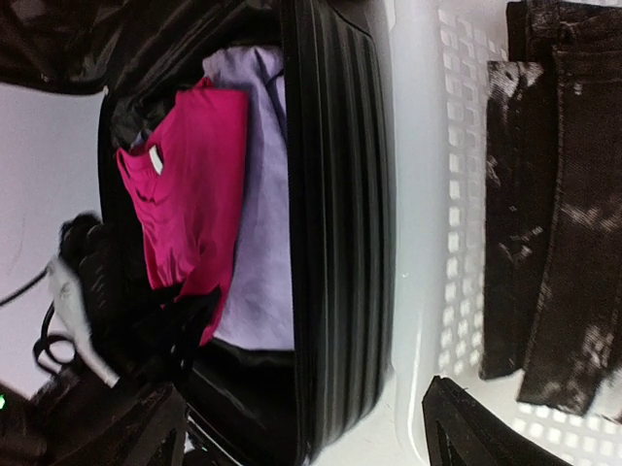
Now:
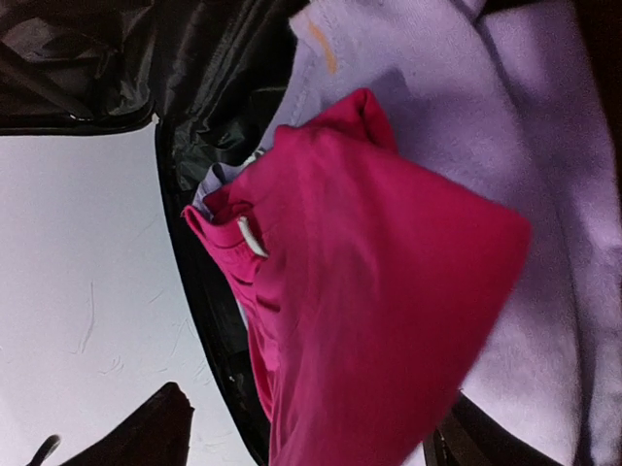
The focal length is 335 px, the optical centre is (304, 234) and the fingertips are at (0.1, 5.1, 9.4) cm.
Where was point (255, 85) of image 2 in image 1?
[178, 82]
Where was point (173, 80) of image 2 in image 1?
[128, 68]
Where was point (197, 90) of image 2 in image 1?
[142, 78]
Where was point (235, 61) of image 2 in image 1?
[171, 67]
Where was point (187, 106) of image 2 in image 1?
[131, 86]
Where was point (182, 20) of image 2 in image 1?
[145, 35]
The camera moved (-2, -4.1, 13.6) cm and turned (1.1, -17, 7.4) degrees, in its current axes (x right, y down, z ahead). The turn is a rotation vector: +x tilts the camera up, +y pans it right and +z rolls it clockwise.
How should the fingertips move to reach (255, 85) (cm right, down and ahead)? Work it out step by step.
Match in image 1: (178, 82)
Lens distortion: too large to triangulate
Depth by eye ≈ 23.8 cm
Right of the camera ≈ -3.8 cm
Down from the camera ≈ -11.4 cm
From the fingertips = (right, down, depth) - fingertips = (-3.8, -11.4, 23.8) - (0.1, 5.1, 9.4) = (-3.9, -16.5, 14.4) cm
Is that point where the fingertips would close? no
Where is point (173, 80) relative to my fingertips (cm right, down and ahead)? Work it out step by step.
Match in image 1: (128, 68)
Lens distortion: too large to triangulate
Depth by eye ≈ 22.2 cm
Right of the camera ≈ -9.9 cm
Down from the camera ≈ -11.7 cm
From the fingertips = (right, down, depth) - fingertips = (-9.9, -11.7, 22.2) - (0.1, 5.1, 9.4) = (-10.0, -16.8, 12.8) cm
Is that point where the fingertips would close? no
